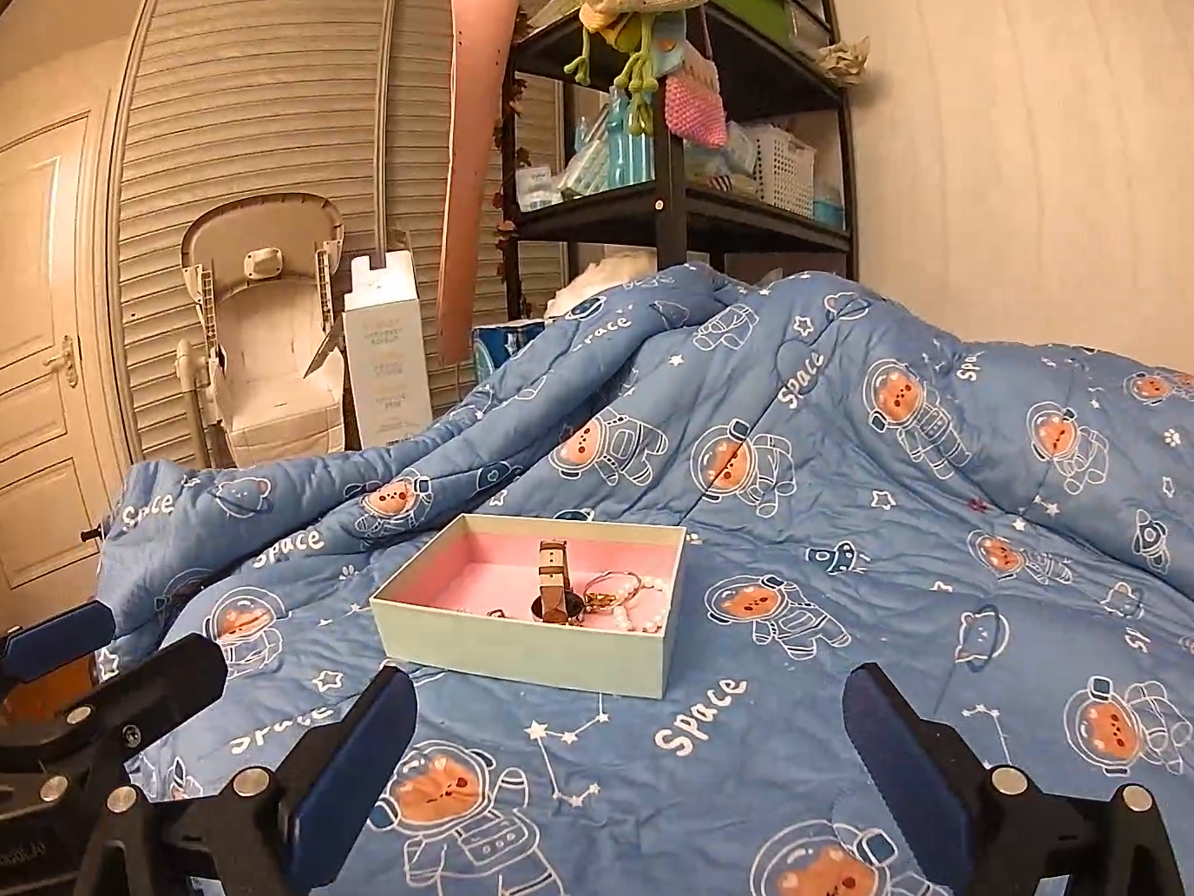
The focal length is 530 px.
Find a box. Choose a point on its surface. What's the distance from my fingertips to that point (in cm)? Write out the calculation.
Where the fingertips would meet: at (631, 661), depth ≈ 12.9 cm
Box: at (524, 639), depth ≈ 31.2 cm
Forward = object depth - fingertip depth = 31.2 - 12.9 = 18.3 cm
Right of the fingertips ≈ -6.3 cm
Down from the fingertips ≈ 3.9 cm
Total distance = √(forward² + right² + down²) = √(18.3² + (-6.3)² + 3.9²) = 19.7 cm
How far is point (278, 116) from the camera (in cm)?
100.1
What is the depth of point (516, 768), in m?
0.257
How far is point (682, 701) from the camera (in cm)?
30.8
